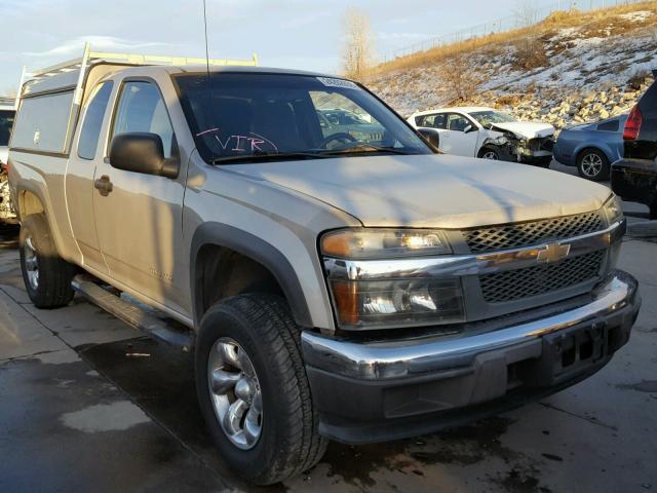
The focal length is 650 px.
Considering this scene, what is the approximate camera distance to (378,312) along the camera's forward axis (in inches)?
94.3

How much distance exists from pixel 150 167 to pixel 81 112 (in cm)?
171

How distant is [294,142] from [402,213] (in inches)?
50.9

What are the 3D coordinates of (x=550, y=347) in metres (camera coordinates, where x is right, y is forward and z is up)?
(0.87, 2.54, -0.39)

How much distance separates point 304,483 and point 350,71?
61778mm

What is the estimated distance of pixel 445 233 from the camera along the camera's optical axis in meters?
2.45

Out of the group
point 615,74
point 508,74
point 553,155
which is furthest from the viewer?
point 508,74

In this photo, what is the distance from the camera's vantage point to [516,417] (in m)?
3.53

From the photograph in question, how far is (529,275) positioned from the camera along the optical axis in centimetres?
266

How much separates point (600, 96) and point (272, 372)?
23808 millimetres

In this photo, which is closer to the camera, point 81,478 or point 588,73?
point 81,478

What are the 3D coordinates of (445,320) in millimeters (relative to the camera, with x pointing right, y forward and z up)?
(438, 2451, -280)

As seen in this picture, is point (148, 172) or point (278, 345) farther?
point (148, 172)

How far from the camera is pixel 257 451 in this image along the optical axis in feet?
9.05

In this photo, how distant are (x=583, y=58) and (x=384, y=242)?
3304 cm

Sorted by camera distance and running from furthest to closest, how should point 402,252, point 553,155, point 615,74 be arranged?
point 615,74 > point 553,155 > point 402,252

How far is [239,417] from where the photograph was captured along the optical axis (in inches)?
118

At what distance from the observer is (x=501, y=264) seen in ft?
8.25

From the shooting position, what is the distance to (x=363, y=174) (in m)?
3.00

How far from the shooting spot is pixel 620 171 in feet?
22.6

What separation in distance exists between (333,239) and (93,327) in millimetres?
3473

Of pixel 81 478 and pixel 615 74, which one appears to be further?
pixel 615 74

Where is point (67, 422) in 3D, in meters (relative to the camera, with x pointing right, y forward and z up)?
(-1.41, 3.52, -0.95)
